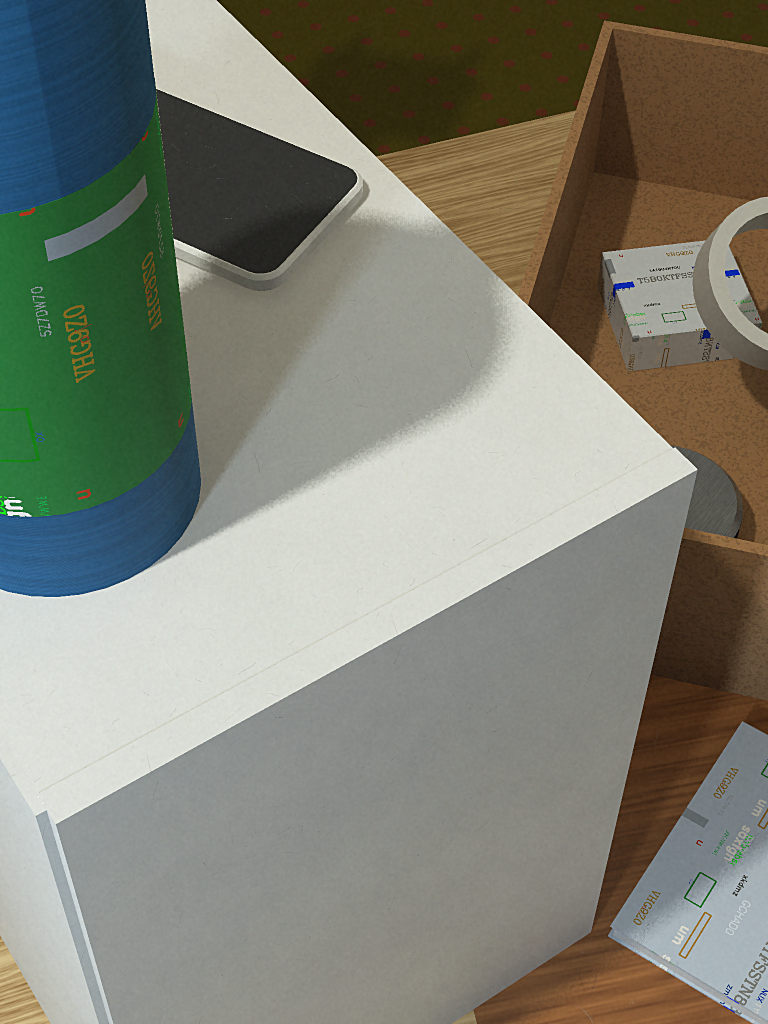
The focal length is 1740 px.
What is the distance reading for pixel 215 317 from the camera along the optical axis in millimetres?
614

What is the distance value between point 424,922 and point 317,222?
0.284 meters

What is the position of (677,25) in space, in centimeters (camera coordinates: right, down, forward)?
(39.2, -64.9, 232.0)

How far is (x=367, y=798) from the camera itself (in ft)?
1.952

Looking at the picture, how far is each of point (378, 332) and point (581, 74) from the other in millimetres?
1738

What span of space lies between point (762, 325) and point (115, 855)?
697mm

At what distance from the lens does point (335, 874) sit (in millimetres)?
622

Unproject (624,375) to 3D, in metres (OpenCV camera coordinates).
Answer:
(0.148, -0.084, 1.070)

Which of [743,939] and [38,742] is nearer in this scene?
[38,742]

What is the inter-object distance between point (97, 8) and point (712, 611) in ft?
1.848

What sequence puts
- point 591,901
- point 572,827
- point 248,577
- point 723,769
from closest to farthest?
point 248,577, point 572,827, point 591,901, point 723,769

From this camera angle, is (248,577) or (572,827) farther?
(572,827)

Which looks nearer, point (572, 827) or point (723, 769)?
point (572, 827)

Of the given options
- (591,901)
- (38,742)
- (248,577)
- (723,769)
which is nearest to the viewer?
(38,742)

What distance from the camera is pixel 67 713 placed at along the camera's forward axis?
511mm

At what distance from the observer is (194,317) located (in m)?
0.614

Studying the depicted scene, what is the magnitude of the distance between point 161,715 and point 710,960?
0.410m

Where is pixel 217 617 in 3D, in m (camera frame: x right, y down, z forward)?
(-0.051, 0.032, 0.533)

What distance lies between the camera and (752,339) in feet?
3.073

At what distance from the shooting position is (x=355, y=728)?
55.5 centimetres

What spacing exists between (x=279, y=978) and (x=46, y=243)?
33.6 cm

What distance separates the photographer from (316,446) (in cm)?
57.7

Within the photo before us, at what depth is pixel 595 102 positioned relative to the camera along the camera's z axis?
108.8 centimetres
